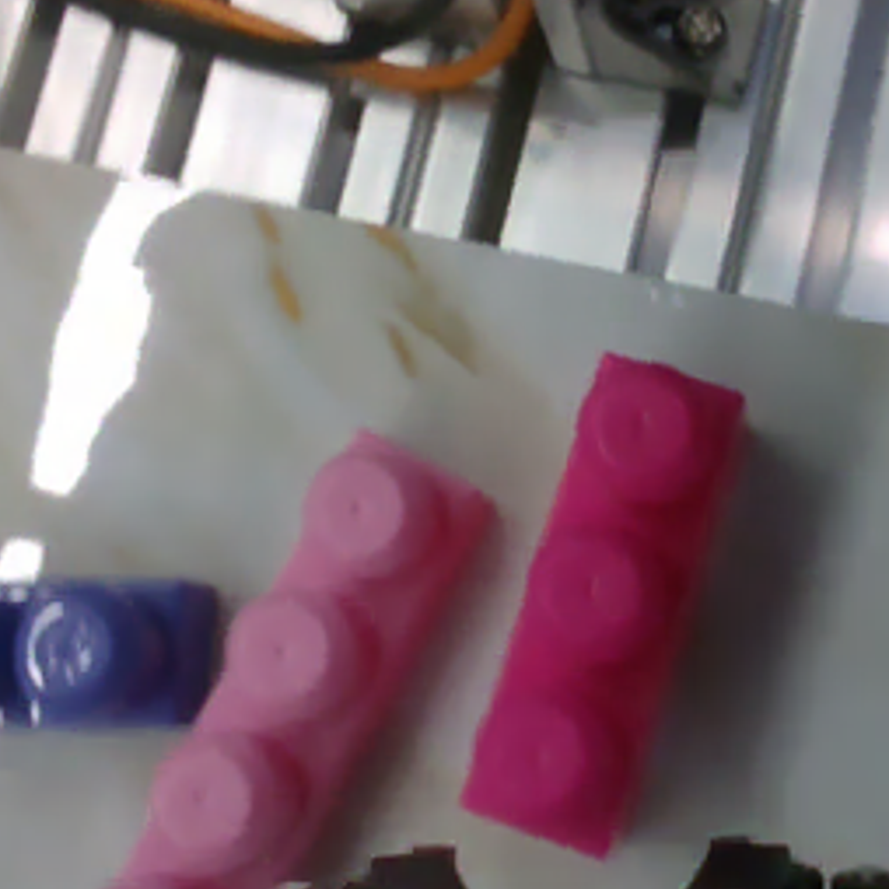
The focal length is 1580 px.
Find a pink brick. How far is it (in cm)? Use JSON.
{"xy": [614, 575], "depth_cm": 29.2}
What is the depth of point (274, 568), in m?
0.358
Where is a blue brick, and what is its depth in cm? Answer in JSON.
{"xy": [54, 652], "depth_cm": 32.1}
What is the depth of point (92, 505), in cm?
36.5
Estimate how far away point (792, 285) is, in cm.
36.0
